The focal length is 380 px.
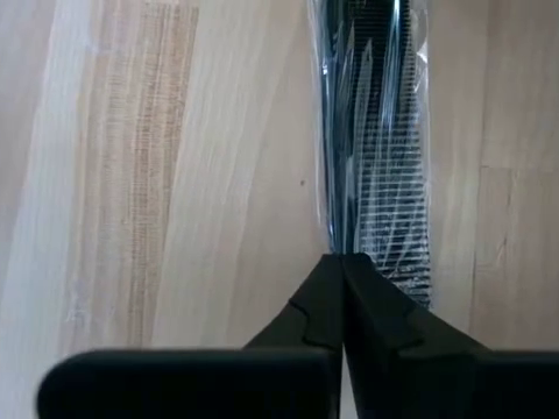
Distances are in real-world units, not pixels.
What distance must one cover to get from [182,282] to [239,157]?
0.04m

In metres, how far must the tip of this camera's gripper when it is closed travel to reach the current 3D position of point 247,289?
0.03

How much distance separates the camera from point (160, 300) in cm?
10.2

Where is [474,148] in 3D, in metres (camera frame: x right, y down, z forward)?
(0.053, -0.017, 0.099)

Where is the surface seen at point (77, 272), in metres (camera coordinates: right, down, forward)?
(-0.054, 0.017, 0.104)

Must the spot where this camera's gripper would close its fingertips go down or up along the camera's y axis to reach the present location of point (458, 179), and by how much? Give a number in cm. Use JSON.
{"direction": "up", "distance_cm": 2.6}

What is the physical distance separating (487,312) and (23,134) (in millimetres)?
134

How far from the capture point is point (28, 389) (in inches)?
4.07

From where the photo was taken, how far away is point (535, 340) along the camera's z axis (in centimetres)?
9.6

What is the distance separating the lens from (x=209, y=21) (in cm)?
10.5

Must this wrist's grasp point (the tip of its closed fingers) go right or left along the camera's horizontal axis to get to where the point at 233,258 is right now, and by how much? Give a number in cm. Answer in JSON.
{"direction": "left", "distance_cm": 3.1}

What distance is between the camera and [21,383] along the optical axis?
0.10 meters

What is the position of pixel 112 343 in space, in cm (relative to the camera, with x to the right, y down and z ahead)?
(-4.4, 3.6, 10.2)

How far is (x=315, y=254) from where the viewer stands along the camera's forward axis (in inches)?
3.96

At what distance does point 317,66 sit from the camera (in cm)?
10.3

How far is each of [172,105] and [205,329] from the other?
0.06m

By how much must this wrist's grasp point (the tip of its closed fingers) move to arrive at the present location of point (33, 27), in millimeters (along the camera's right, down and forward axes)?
(-86, -69, 0)

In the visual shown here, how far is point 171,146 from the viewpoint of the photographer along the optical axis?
10.4cm

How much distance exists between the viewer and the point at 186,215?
0.337 ft

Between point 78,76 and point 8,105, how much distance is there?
0.02m

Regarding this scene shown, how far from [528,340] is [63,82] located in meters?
0.14

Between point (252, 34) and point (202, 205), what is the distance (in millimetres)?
49
